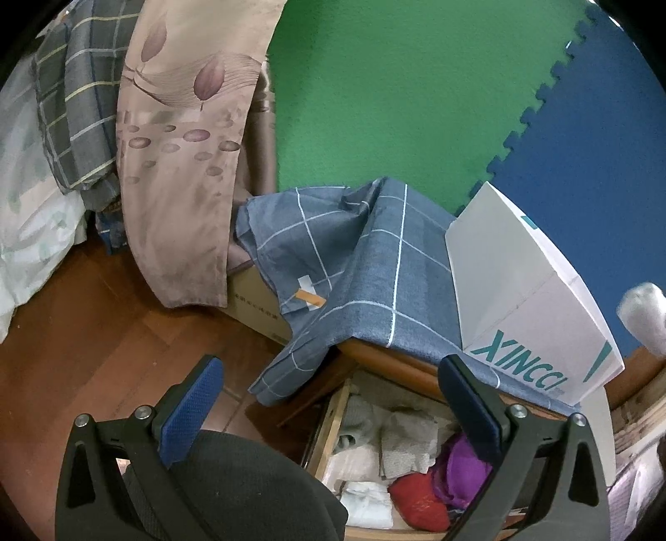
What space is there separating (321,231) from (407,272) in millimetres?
246

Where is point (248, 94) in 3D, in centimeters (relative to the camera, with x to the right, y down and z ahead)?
(-15.9, -36.0, 37.4)

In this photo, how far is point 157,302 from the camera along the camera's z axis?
61.2cm

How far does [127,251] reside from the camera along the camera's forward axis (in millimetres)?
659

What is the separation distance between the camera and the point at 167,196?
41.6cm

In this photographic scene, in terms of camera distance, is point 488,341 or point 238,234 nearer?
point 488,341

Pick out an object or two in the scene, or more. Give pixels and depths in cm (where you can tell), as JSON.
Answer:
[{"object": "blue checked cloth", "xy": [374, 266], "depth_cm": 24.3}, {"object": "beige floral cloth", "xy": [183, 158], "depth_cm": 39.6}, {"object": "open wooden drawer", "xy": [329, 428], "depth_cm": 27.6}, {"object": "dark chair seat", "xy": [233, 491]}]

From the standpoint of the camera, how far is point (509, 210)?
0.227 meters

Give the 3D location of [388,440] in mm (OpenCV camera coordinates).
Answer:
(87, 242, 332)

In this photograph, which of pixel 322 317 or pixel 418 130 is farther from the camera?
pixel 418 130

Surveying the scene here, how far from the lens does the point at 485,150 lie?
0.426m

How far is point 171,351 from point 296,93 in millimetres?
714

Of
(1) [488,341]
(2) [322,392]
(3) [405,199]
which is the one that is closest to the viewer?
(1) [488,341]

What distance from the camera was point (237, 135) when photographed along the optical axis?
0.416m

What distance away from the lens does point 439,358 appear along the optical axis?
188 mm

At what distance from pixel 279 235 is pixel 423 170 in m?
0.347

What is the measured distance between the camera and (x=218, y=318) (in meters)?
0.671

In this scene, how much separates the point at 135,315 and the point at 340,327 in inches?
26.09
